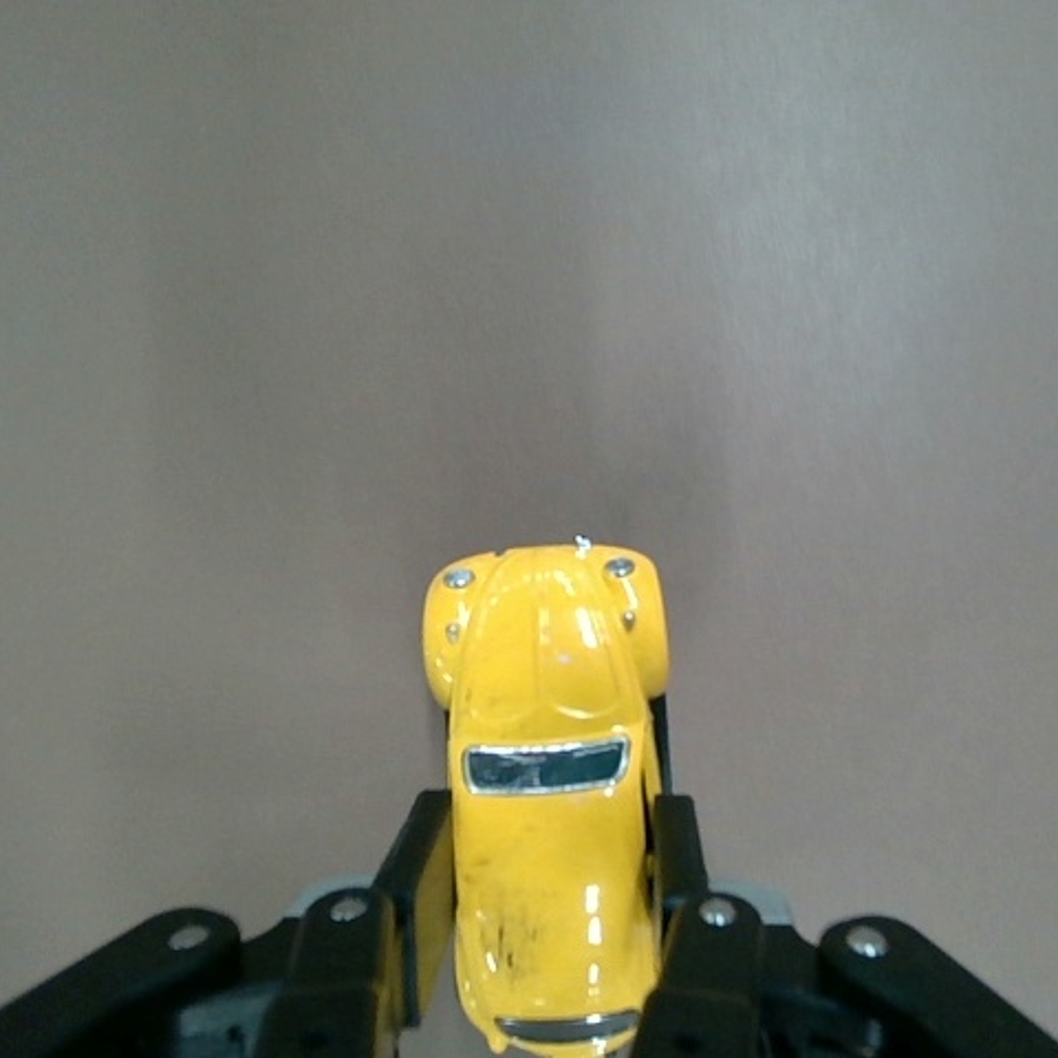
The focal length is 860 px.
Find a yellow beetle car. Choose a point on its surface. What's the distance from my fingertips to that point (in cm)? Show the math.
Where the fingertips would meet: pixel (559, 843), depth ≈ 16.4 cm
Yellow beetle car: pixel (545, 638), depth ≈ 15.1 cm
Forward = object depth - fingertip depth = 15.1 - 16.4 = -1.3 cm
Right of the fingertips ≈ -0.2 cm
Down from the fingertips ≈ -4.1 cm
Total distance = sqrt(forward^2 + right^2 + down^2) = sqrt((-1.3)^2 + (-0.2)^2 + (-4.1)^2) = 4.3 cm
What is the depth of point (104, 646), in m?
0.21
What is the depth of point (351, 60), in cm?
20.9
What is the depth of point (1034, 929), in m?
0.20
